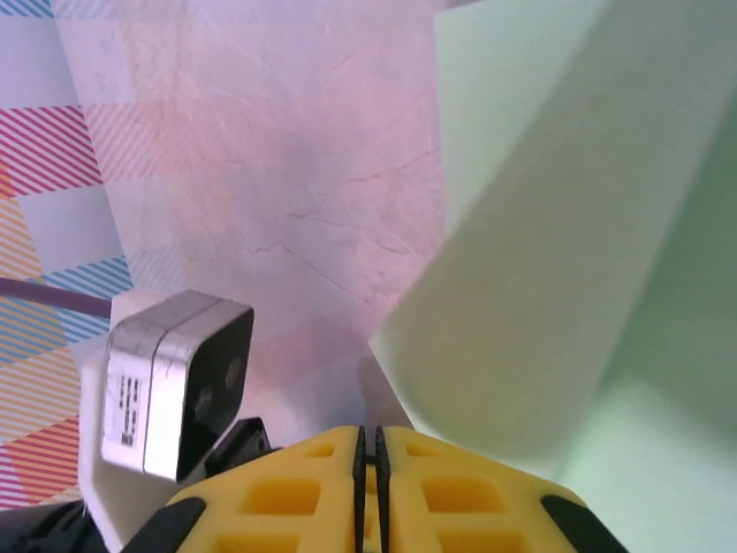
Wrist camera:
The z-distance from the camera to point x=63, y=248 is 0.506 m.
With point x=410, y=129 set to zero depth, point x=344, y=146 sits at 0.024 m.
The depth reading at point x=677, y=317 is 0.084 m.
